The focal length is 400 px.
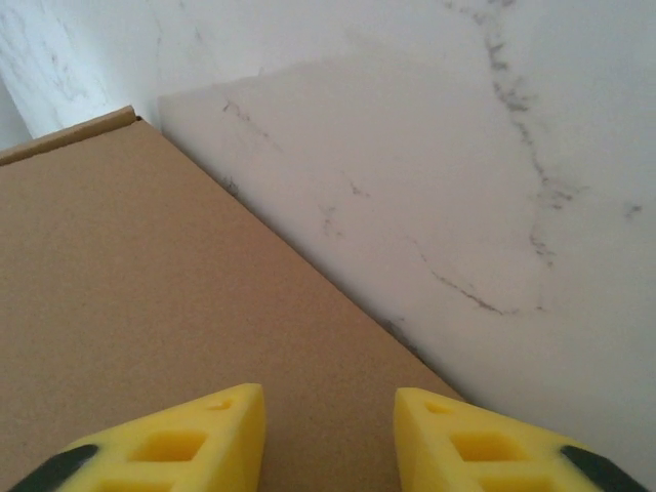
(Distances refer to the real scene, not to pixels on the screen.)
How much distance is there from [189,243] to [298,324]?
47mm

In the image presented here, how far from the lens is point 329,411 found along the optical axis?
3.95 inches

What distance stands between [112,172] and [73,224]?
1.09 inches

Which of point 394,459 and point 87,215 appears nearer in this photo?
point 394,459

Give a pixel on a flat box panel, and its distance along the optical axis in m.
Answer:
(133, 308), 0.118 m

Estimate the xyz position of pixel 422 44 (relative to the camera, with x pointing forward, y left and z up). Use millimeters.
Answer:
(75, -18, 38)

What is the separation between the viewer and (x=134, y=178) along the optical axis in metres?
0.15

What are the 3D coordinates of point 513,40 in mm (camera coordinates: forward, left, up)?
(64, -30, 33)

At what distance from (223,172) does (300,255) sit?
0.05 m

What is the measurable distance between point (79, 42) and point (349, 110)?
194 millimetres

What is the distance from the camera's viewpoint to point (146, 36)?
154 mm

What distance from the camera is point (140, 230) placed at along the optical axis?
13.6 cm

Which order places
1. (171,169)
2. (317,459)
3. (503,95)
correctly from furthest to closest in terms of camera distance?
1. (171,169)
2. (317,459)
3. (503,95)

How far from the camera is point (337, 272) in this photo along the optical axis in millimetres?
134

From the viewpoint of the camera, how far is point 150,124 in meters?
0.18

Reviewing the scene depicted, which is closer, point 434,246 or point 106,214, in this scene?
point 434,246

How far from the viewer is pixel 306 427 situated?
9.7cm

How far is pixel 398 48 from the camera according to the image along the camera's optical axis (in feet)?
0.26
